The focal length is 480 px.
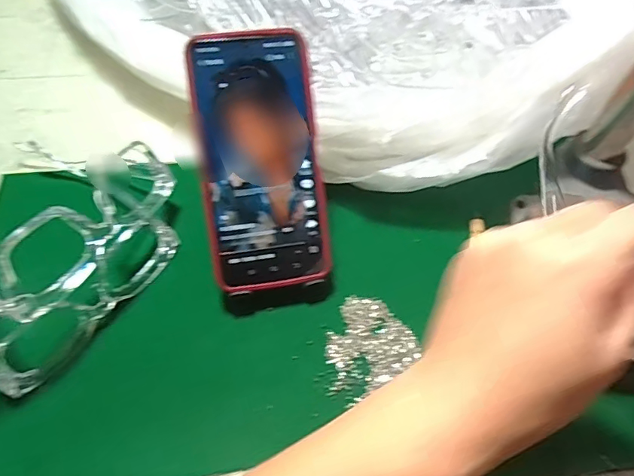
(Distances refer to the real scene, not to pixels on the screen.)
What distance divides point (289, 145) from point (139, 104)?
205 millimetres

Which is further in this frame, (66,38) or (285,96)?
(66,38)

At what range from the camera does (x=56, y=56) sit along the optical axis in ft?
1.61

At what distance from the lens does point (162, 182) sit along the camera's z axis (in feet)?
1.21

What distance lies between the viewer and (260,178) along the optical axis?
1.073 feet

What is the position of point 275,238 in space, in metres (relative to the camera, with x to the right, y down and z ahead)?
(-0.029, 0.000, 0.335)

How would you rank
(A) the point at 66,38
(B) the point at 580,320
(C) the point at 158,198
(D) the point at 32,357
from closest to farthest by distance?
(B) the point at 580,320
(D) the point at 32,357
(C) the point at 158,198
(A) the point at 66,38

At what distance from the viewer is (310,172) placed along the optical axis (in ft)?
1.09

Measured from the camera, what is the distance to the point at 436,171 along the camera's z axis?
1.170 feet

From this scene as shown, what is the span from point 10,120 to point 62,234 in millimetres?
214

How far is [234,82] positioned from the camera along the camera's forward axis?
0.32 m

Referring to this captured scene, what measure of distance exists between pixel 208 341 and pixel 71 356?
0.09m

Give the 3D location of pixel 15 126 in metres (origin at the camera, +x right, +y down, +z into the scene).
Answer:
(-0.273, -0.101, 0.436)

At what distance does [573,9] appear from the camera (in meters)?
0.35

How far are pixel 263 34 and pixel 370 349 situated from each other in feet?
0.74

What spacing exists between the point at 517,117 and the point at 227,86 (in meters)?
0.20

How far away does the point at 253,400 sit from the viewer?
1.041 ft

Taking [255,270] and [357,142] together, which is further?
[357,142]

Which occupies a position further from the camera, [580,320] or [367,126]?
[367,126]

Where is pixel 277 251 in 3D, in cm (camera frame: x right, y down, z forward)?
(-2.8, 0.9, 33.6)

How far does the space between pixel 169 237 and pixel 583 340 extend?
0.933ft

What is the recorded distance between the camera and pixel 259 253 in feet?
1.10

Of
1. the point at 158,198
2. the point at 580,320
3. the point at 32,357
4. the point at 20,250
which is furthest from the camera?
the point at 158,198
